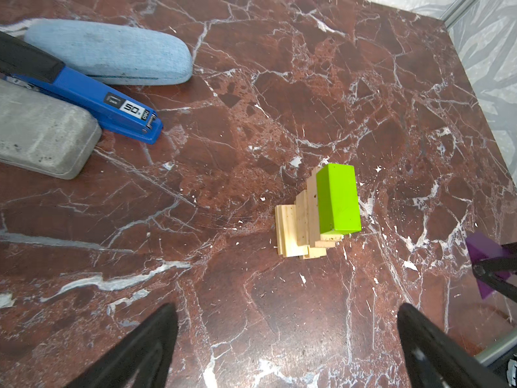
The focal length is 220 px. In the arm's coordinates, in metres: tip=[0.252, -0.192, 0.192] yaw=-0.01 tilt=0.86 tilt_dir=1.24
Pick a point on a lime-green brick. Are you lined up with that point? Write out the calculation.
Lime-green brick: pixel (337, 189)
Going straight down, the gripper lands at: (233, 291)
Error right in the picture ~ 0.073 m
Error up in the picture ~ 0.088 m
Picture right, in the arm's axes = (cos(yaw), sin(yaw)) = (cos(-0.01), sin(-0.01)) = (1.000, -0.010)
Picture up, in the arm's axes = (-sin(yaw), cos(yaw)) = (0.010, 1.000)
Move = error right * picture right + error up * picture up = 0.073 * (1.000, -0.010) + 0.088 * (0.010, 1.000) = (0.074, 0.087) m
New position = tip + move = (0.252, -0.192) + (0.074, 0.087) = (0.326, -0.105) m
Length of the move = sqrt(0.074**2 + 0.087**2) = 0.114 m
Lined up (within 0.02 m)? 0.114 >= 0.02, so no
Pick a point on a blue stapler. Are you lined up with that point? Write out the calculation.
Blue stapler: pixel (31, 68)
Going straight down, the gripper lands at: (233, 291)
Error right in the picture ~ -0.207 m
Error up in the picture ~ 0.188 m
Picture right, in the arm's axes = (cos(yaw), sin(yaw)) = (cos(-0.01), sin(-0.01)) = (1.000, -0.010)
Picture up, in the arm's axes = (-sin(yaw), cos(yaw)) = (0.010, 1.000)
Move = error right * picture right + error up * picture up = -0.207 * (1.000, -0.010) + 0.188 * (0.010, 1.000) = (-0.205, 0.190) m
New position = tip + move = (0.252, -0.192) + (-0.205, 0.190) = (0.047, -0.002) m
Length of the move = sqrt((-0.205)**2 + 0.190**2) = 0.280 m
Lined up (within 0.02 m)? 0.280 >= 0.02, so no
